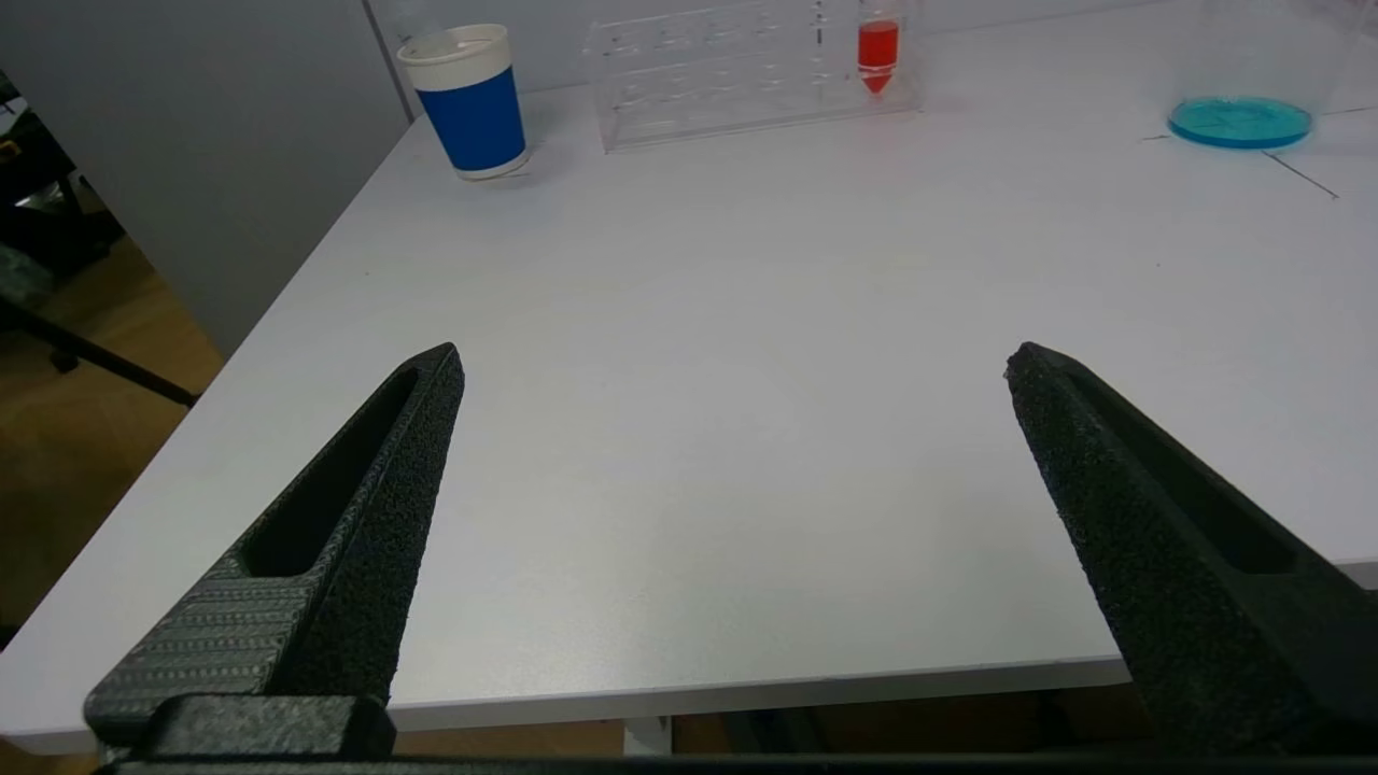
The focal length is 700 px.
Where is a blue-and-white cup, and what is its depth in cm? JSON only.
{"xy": [457, 60], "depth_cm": 46.7}
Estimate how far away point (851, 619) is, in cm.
22.4
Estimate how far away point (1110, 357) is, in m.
0.293
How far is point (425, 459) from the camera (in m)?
0.103
